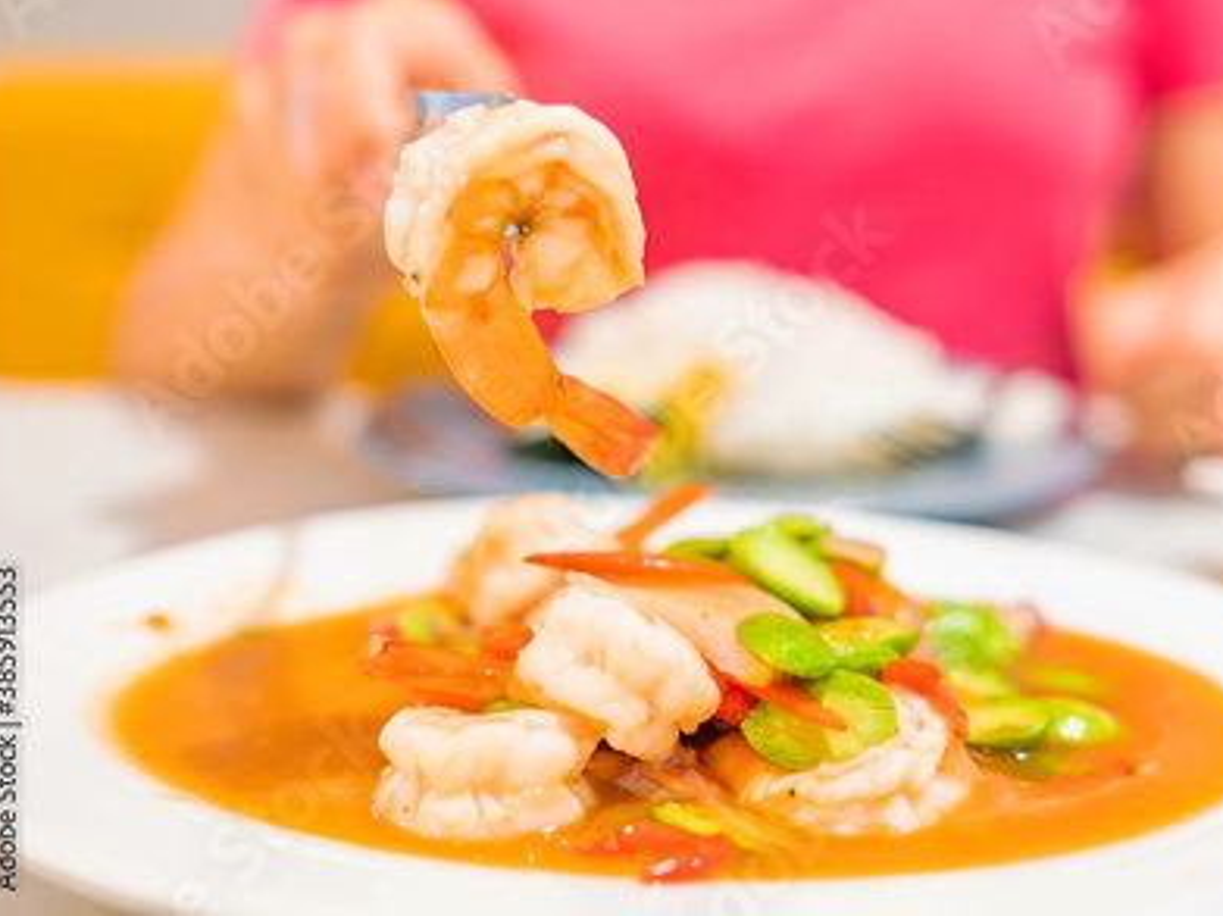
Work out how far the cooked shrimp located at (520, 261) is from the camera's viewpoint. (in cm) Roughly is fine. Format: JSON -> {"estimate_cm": 44}
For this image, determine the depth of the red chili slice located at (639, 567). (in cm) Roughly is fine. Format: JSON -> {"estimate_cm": 47}
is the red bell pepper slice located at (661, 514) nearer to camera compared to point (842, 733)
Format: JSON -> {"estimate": false}
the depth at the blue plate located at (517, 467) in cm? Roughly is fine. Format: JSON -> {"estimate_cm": 67}
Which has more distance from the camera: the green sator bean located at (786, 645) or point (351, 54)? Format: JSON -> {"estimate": "point (351, 54)"}
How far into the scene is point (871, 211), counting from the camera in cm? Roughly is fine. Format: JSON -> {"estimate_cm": 90}
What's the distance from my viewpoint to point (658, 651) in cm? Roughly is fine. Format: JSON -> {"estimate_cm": 43}
